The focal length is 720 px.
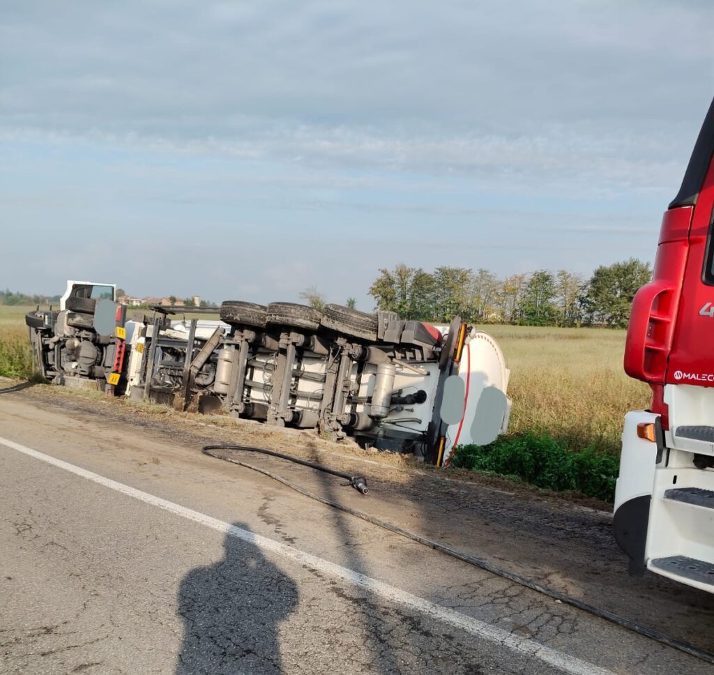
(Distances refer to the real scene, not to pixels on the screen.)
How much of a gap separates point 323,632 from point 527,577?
1.62 meters

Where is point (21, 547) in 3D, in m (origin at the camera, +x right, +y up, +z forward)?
(-2.27, -1.42, 4.90)

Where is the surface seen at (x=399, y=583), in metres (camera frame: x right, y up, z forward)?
(0.26, -1.51, 4.45)

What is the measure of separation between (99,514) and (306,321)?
16.4 ft

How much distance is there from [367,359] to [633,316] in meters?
6.28

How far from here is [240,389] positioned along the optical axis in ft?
37.2

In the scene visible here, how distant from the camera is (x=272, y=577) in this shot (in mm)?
4438

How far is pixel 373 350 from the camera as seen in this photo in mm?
10055

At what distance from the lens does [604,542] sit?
18.5ft

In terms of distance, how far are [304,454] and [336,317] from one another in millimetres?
1987

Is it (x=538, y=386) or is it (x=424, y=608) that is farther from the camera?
(x=538, y=386)

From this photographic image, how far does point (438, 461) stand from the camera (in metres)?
9.00

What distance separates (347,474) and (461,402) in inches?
91.5

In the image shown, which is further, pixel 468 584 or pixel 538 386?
pixel 538 386

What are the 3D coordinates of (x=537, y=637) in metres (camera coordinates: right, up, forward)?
(0.93, -1.54, 3.72)

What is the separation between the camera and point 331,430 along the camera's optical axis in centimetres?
1014

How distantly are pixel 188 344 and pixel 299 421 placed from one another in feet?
10.0

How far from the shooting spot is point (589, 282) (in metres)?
21.7

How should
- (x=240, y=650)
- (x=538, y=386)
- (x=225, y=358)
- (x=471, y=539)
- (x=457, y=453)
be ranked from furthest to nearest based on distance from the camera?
(x=538, y=386) > (x=225, y=358) > (x=457, y=453) > (x=471, y=539) > (x=240, y=650)

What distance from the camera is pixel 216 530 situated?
212 inches

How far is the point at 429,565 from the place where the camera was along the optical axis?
15.9 ft

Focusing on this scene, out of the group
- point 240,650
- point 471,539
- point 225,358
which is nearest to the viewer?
point 240,650

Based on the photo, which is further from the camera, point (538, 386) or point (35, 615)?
point (538, 386)
